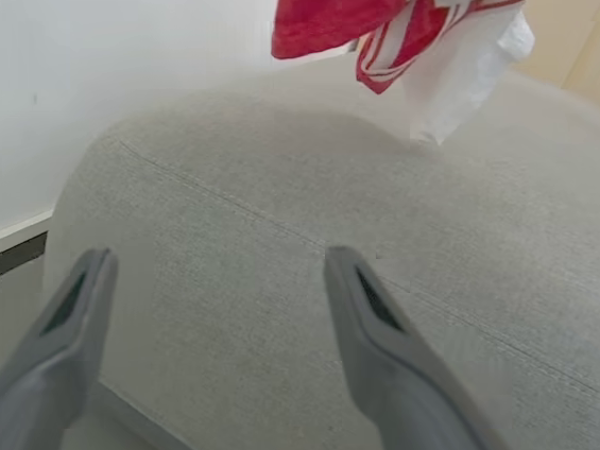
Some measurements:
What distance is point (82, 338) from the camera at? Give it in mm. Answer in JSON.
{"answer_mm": 79}
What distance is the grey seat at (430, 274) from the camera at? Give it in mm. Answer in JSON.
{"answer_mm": 367}
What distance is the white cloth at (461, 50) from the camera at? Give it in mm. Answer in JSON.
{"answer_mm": 427}
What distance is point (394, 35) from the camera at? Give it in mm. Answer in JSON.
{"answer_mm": 415}
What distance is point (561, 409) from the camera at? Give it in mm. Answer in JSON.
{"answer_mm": 333}
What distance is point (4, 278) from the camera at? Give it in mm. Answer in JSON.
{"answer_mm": 663}
